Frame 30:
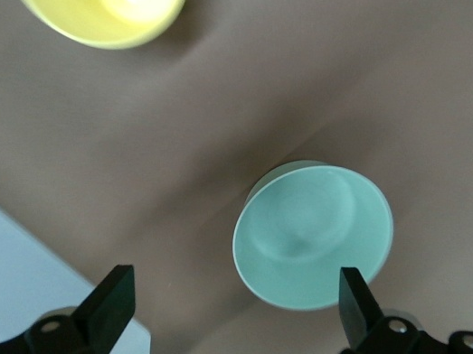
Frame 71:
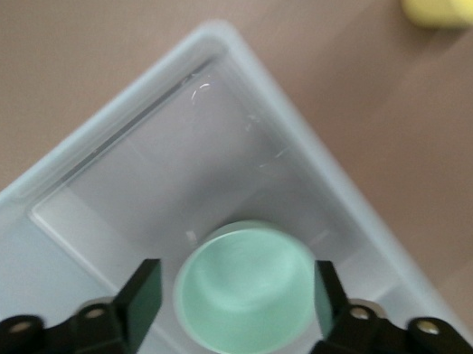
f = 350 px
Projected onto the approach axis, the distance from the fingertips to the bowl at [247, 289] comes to 170 mm.
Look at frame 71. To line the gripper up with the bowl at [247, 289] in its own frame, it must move 98 mm down.
